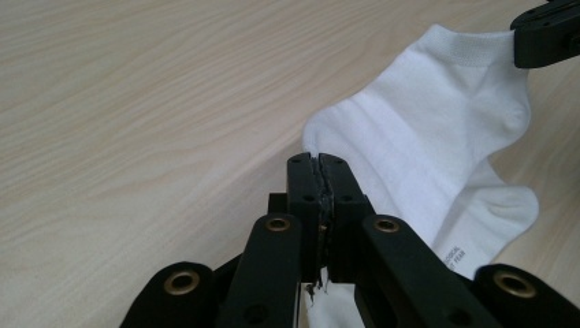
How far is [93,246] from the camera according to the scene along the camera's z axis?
15.7cm

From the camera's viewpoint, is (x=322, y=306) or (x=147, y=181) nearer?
(x=322, y=306)

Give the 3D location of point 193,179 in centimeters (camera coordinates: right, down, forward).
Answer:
(-6.0, 1.0, 18.7)

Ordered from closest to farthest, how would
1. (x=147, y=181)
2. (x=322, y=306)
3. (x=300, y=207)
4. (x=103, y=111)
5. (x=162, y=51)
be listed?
(x=300, y=207) < (x=322, y=306) < (x=147, y=181) < (x=103, y=111) < (x=162, y=51)

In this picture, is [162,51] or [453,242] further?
[162,51]

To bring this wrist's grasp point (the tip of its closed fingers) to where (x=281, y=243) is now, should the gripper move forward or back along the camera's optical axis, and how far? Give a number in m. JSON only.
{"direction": "back", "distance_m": 0.047}

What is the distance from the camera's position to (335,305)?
0.15 meters

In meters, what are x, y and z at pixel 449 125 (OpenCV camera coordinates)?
(0.089, -0.021, 0.164)

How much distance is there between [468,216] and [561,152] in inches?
5.01

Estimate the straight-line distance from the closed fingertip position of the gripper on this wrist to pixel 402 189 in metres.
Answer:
0.06

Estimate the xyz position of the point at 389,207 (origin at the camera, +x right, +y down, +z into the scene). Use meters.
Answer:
(0.045, 0.019, 0.131)

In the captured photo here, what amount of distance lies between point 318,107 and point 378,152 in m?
0.10

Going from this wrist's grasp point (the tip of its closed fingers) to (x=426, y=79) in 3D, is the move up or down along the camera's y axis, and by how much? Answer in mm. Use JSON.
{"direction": "up", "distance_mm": 54}

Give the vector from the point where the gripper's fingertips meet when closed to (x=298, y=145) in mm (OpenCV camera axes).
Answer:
(-3, -20, 101)

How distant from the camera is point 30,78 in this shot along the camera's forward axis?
0.695ft

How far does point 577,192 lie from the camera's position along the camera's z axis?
22.7 centimetres

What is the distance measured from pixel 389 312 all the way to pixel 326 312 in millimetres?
94

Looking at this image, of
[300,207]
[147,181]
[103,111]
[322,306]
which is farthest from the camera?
[103,111]

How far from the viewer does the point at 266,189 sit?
0.625 feet

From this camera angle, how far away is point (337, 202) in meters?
0.08

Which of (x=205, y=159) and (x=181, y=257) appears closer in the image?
(x=181, y=257)

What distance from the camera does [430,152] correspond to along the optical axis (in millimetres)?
162

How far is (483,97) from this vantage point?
0.16 meters

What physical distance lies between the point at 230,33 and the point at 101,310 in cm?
23.5

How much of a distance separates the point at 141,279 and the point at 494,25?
443 mm

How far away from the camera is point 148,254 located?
159mm

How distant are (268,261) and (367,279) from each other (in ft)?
0.09
